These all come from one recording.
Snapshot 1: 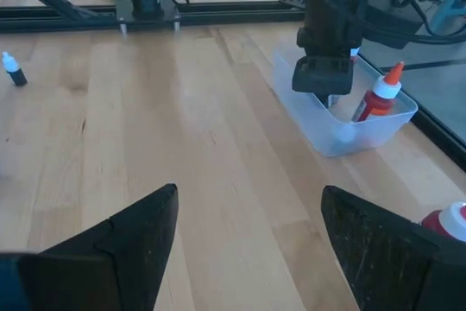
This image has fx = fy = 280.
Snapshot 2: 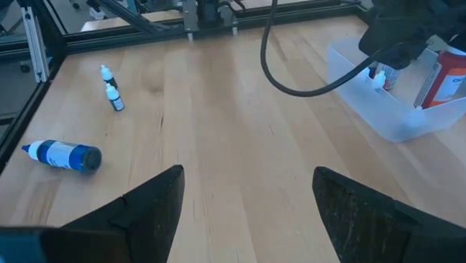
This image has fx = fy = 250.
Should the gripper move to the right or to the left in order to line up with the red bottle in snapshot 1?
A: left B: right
B
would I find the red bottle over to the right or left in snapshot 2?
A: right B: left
A
